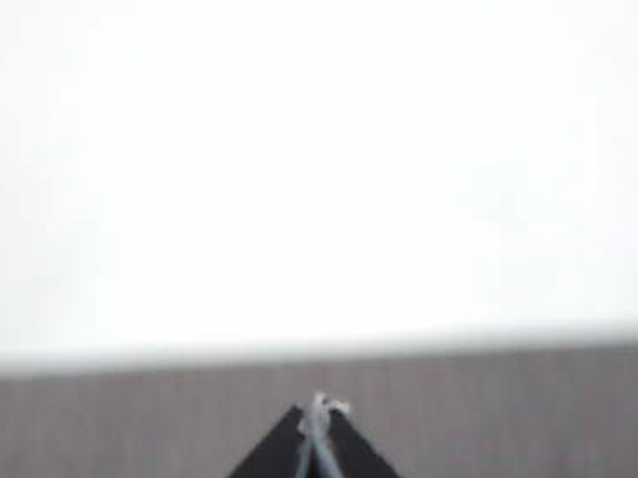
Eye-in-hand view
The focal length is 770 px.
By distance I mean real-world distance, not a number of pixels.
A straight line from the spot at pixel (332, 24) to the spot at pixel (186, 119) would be 139 mm long.
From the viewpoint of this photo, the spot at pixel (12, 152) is 640 mm away.
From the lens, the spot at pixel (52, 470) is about 661 mm away.
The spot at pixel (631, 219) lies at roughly 689 mm from the camera.
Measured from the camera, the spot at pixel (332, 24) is 594 mm away.
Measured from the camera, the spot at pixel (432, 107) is 632 mm away.
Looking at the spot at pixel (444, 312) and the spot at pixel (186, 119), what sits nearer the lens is the spot at pixel (186, 119).
